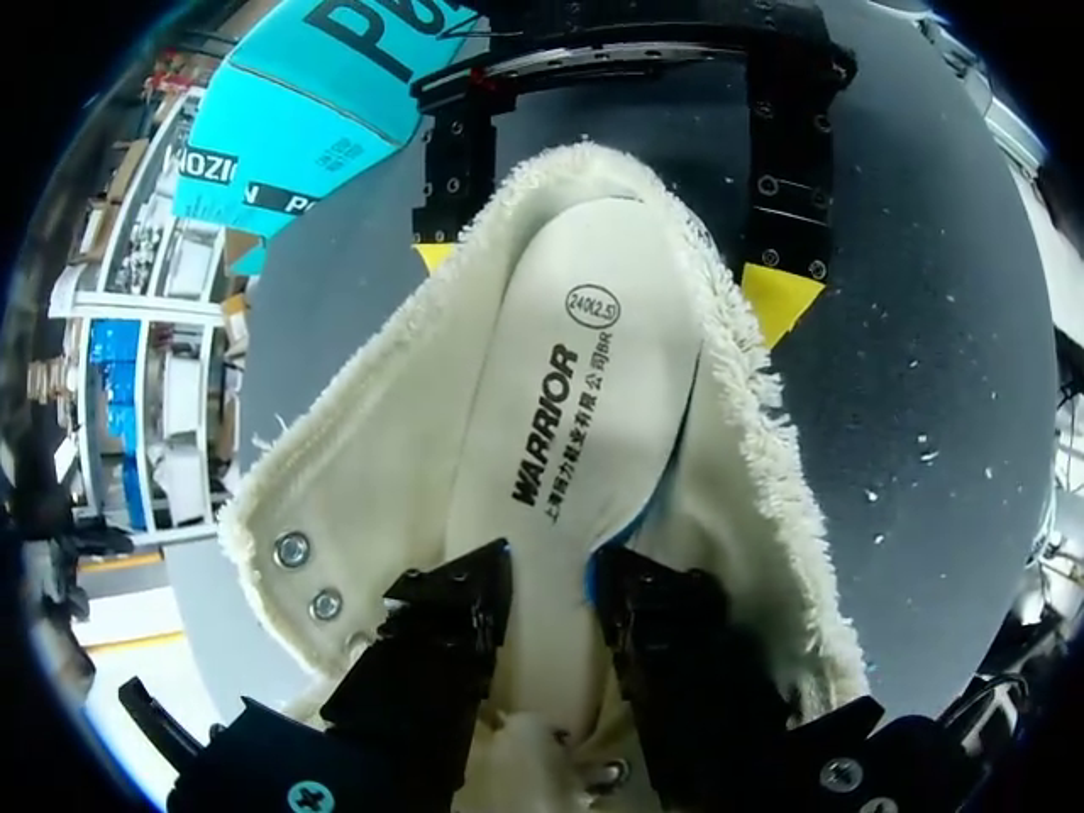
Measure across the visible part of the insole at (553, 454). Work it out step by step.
Real size ~ 5.6 cm
Opposite edges: (468, 430), (658, 485)
Apparent size = sqrt((658 - 468)**2 + (485 - 430)**2) = 198 px
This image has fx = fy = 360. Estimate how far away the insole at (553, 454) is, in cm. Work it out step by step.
Depth = focal length * real size / apparent size = 360 * 5.6 / 198 = 10.2 cm
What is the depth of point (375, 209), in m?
0.187
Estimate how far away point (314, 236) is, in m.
0.231
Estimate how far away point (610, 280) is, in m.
0.090
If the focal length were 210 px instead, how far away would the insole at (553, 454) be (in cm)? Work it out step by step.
Depth = focal length * real size / apparent size = 210 * 5.6 / 198 = 5.9 cm
